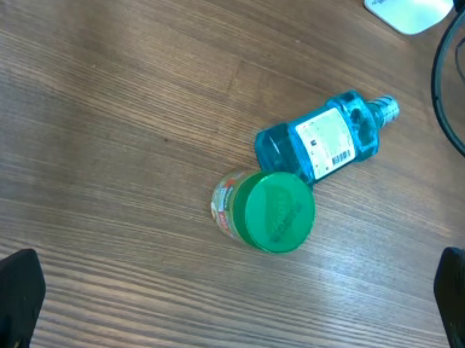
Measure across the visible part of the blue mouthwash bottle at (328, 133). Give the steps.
Physical span ≈ 6.4 cm
Opposite edges: (317, 110), (343, 165)
Span in pixels = √((343 - 317)² + (165 - 110)²) = 61 px
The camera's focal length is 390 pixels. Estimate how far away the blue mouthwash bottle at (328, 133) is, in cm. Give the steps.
Distance from the camera = focal length × physical span / span in pixels = 390 × 6.4 / 61 = 40.9 cm
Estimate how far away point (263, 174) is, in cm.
31.9
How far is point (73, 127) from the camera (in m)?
0.339
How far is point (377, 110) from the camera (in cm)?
43.2
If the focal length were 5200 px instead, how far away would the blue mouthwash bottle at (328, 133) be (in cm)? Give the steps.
Distance from the camera = focal length × physical span / span in pixels = 5200 × 6.4 / 61 = 545.6 cm
